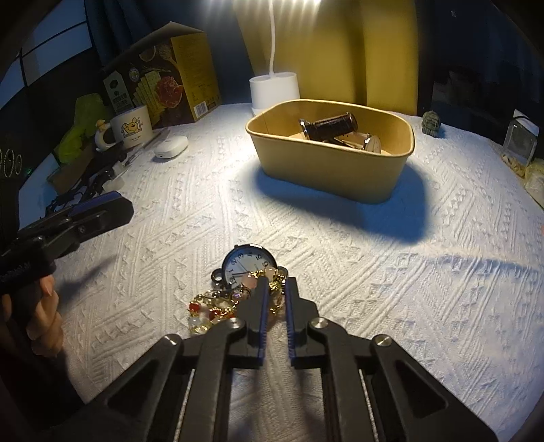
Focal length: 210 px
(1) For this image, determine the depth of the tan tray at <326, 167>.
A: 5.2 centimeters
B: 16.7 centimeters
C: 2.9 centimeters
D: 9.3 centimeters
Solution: B
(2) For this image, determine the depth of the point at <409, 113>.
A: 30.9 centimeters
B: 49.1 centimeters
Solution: A
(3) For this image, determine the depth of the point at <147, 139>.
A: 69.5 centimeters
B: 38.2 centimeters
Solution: B
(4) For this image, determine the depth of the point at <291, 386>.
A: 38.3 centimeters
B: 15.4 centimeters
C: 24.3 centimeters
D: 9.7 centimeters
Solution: D
